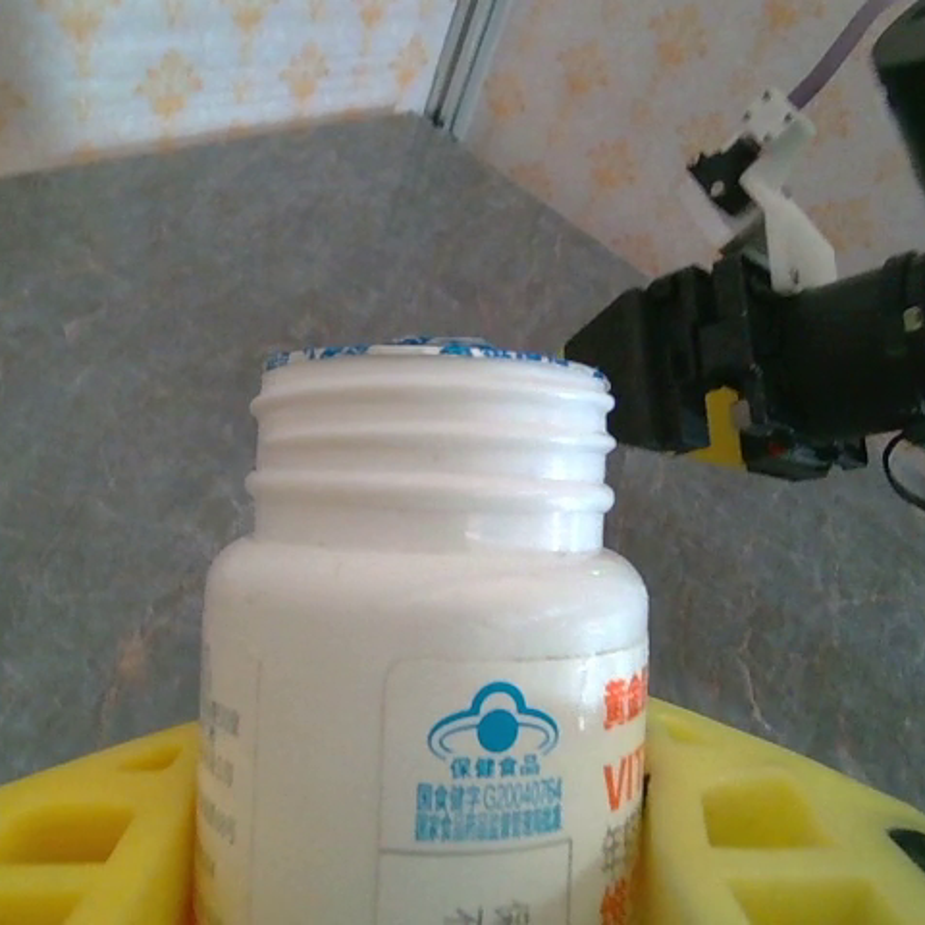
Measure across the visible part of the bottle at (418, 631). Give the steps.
Physical size ≈ 4.1 cm
Edge pixels: (203, 631), (646, 631)
Size in the image = 646 − 203 = 443 px
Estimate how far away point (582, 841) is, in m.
0.06
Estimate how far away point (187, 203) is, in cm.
54.7
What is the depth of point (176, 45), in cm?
56.2
